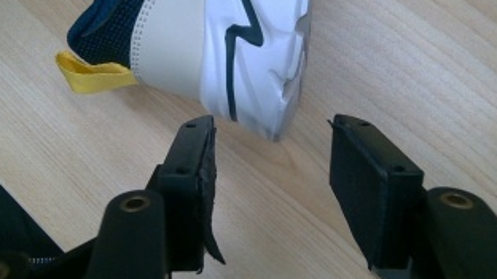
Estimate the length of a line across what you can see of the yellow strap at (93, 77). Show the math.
Real size ≈ 2.9 cm
Endpoints: (61, 69), (125, 85)
Size in the image = sqrt((125 - 61)^2 + (85 - 69)^2) = 66 px
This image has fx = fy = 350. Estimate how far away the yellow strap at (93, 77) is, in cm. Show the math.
Distance from the camera = focal length * real size / size in the image = 350 * 2.9 / 66 = 15.4 cm
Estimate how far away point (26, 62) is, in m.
0.201
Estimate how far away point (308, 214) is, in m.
0.182
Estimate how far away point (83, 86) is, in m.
0.161
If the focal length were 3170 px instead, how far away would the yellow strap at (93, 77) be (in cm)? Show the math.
Distance from the camera = focal length * real size / size in the image = 3170 * 2.9 / 66 = 139.3 cm
